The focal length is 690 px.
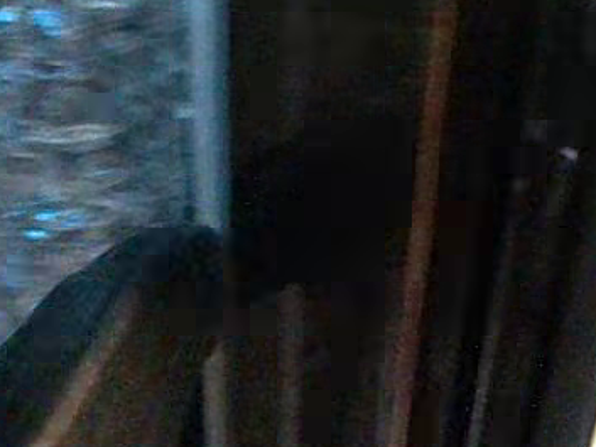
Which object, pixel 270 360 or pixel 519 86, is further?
pixel 270 360

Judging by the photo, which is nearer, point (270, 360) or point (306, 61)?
point (306, 61)

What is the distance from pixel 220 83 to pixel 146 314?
0.032m

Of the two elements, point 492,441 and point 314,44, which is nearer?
point 314,44

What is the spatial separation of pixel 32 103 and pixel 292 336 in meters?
0.051

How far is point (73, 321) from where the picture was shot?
71 millimetres

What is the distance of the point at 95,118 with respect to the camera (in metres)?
0.099

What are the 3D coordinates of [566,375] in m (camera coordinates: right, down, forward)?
(0.045, 0.026, 0.112)

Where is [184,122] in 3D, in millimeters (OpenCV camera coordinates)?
(-16, -15, 103)

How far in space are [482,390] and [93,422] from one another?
0.073m

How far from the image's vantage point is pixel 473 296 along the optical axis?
107mm

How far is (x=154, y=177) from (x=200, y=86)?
0.021m

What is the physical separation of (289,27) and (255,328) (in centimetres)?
4.8

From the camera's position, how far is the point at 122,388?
70mm

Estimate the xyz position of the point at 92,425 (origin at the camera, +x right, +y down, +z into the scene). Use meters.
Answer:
(-0.018, 0.018, 0.065)

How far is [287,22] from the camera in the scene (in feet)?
0.281

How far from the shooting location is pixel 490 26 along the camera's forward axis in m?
0.085

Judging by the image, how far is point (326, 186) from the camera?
0.317 feet

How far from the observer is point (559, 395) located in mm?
115

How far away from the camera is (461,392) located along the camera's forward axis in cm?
11.7

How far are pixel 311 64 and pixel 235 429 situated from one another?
0.066 metres
